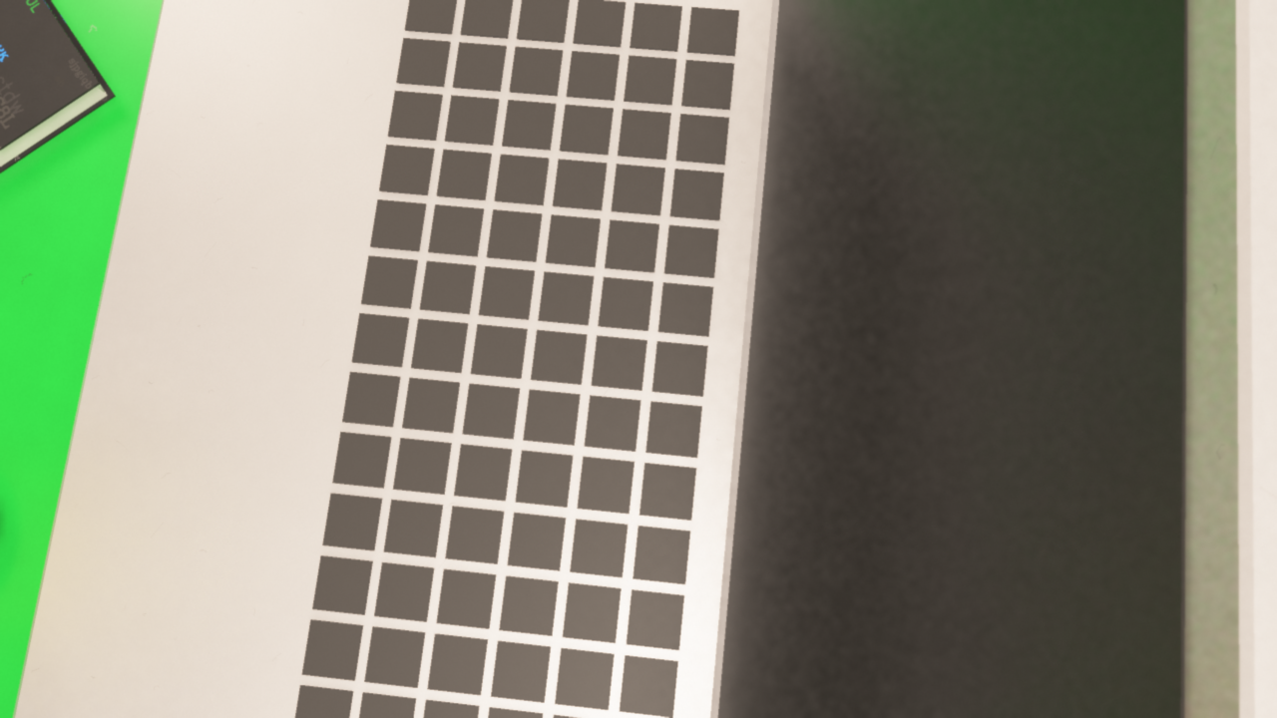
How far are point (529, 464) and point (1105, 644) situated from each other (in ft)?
0.644

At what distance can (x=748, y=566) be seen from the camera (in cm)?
26.9

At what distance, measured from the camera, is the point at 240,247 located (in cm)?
31.8

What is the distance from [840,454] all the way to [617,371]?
0.101 metres

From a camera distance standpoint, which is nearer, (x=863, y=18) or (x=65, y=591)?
(x=863, y=18)

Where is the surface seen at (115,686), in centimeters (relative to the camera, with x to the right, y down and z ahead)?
(-15.7, 9.8, 29.4)

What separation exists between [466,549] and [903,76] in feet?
0.597

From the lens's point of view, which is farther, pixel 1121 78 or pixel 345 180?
pixel 345 180

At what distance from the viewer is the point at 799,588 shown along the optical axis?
0.760 feet

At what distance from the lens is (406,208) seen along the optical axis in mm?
317

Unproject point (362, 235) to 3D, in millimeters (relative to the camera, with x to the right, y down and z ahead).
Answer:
(-89, -40, 317)

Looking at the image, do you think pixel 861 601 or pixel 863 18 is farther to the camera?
pixel 863 18

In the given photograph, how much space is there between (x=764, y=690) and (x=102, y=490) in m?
0.212

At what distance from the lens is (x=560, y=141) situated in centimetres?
32.0

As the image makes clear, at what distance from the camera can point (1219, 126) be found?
0.122 m

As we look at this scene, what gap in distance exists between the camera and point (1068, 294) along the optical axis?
14.6 cm

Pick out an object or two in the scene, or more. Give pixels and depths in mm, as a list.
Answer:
- laptop (681, 366): 304 mm

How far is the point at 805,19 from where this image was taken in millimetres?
287
